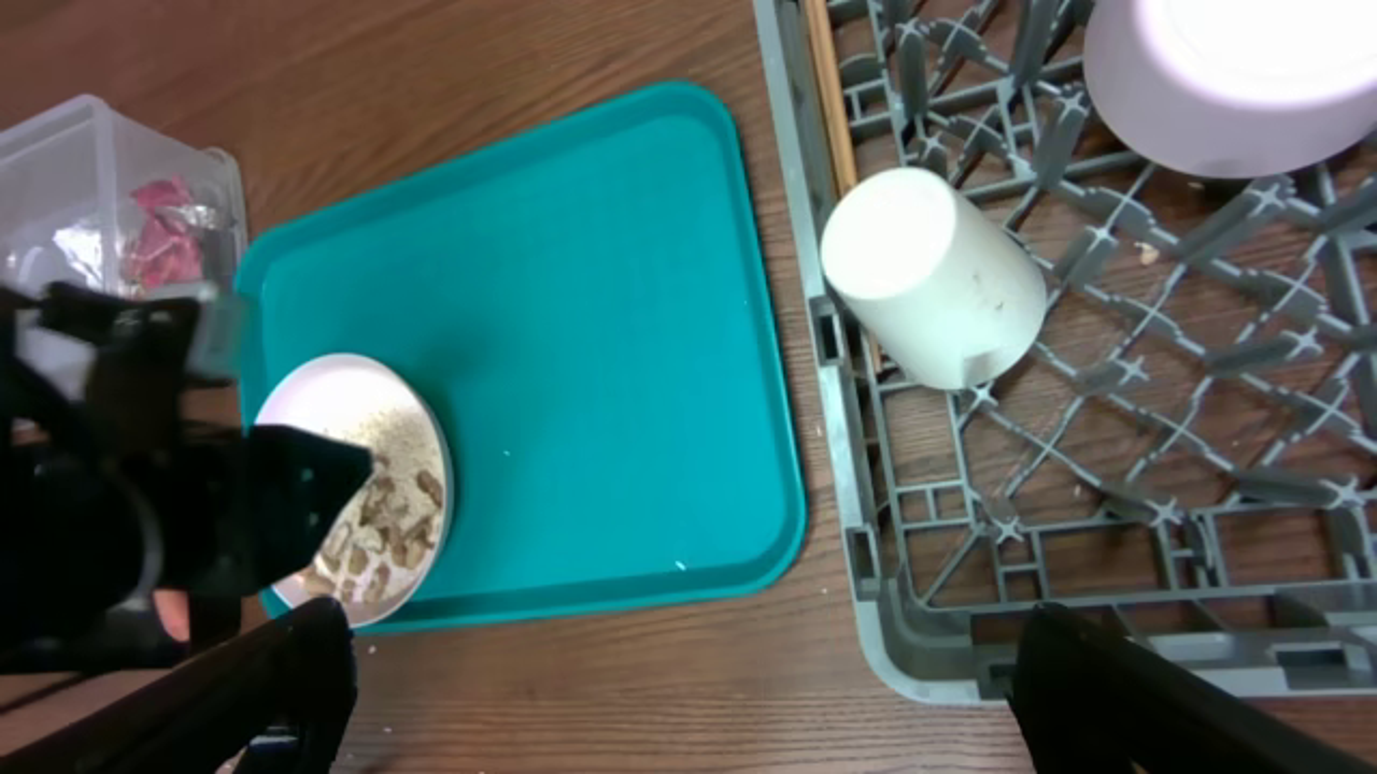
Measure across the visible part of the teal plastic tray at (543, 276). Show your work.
True span ~ 30.2 cm
Edge pixels: (467, 156), (555, 614)
Apparent span = sqrt((555 - 467)**2 + (614 - 156)**2) = 466 px
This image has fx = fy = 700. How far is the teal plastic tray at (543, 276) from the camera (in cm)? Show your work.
Depth = focal length * true span / apparent span = 700 * 30.2 / 466 = 45.4 cm
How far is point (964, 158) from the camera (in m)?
0.35
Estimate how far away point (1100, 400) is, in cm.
33.6
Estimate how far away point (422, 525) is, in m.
0.46
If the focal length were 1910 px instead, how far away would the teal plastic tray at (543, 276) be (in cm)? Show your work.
Depth = focal length * true span / apparent span = 1910 * 30.2 / 466 = 123.8 cm
